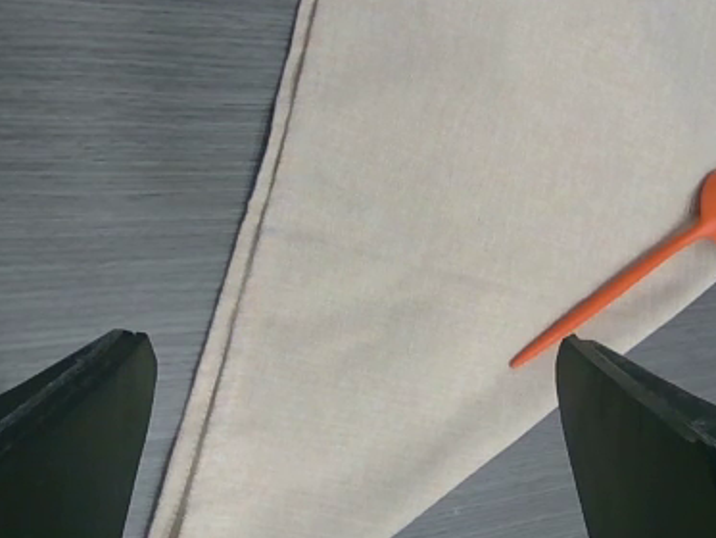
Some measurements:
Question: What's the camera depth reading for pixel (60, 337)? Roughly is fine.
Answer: 30cm

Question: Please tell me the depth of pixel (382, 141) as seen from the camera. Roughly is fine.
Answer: 34cm

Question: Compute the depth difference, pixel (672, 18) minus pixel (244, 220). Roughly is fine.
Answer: 6cm

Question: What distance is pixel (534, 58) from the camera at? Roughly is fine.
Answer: 36cm

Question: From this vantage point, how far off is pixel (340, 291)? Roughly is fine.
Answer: 34cm

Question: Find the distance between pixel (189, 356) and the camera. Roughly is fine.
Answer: 32cm

